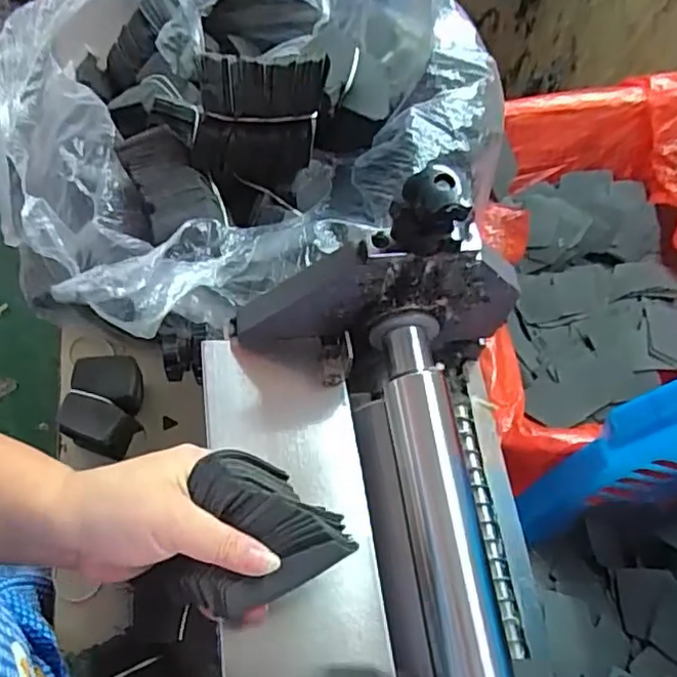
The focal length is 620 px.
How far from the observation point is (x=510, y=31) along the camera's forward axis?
1.108 m

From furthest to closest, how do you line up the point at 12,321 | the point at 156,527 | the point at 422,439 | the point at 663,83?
the point at 12,321 → the point at 663,83 → the point at 422,439 → the point at 156,527

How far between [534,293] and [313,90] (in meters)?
0.340

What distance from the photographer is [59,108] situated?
0.533 metres

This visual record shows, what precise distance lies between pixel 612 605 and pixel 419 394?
0.257 meters

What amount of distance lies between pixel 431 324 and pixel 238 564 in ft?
0.689

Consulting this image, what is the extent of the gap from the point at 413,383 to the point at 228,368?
0.430 feet

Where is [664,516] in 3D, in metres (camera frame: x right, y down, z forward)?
(0.268, 0.154, 0.543)

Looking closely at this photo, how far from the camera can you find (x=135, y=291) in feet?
1.342

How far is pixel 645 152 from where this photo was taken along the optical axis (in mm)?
701

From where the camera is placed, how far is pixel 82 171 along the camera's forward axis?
1.708 ft

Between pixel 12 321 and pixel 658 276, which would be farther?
pixel 12 321

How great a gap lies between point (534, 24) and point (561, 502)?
31.64 inches

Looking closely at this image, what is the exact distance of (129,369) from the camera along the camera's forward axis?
0.526m

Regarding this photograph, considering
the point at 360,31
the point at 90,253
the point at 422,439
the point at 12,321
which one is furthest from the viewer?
the point at 12,321

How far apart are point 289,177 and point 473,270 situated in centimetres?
20.7

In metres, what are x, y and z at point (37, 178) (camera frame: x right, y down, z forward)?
(-0.260, -0.134, 0.513)

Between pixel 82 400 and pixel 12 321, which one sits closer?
pixel 82 400

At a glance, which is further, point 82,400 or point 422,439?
point 82,400

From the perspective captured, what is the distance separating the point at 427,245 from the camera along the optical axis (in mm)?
368

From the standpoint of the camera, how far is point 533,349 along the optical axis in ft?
2.189

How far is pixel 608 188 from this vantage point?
27.58 inches

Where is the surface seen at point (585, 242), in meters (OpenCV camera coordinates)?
(0.253, -0.095, 0.701)
